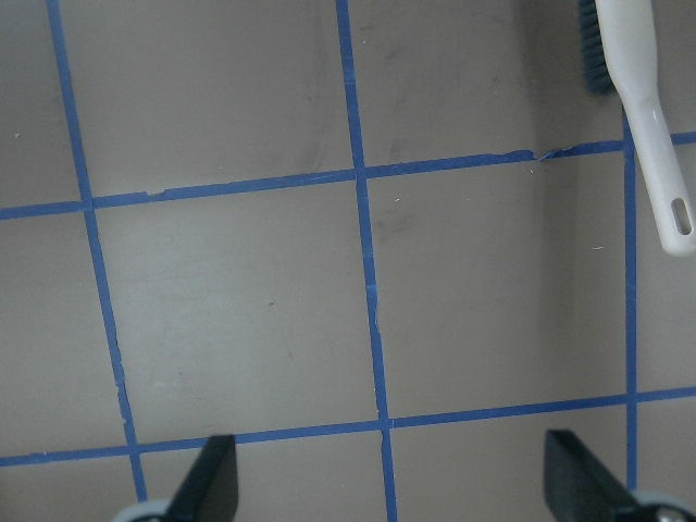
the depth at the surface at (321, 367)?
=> approximately 475 millimeters
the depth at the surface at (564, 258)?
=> approximately 457 millimeters
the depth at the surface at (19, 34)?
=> approximately 421 millimeters
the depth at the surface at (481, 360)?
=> approximately 474 millimeters
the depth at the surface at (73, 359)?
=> approximately 473 millimeters
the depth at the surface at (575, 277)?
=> approximately 460 millimeters
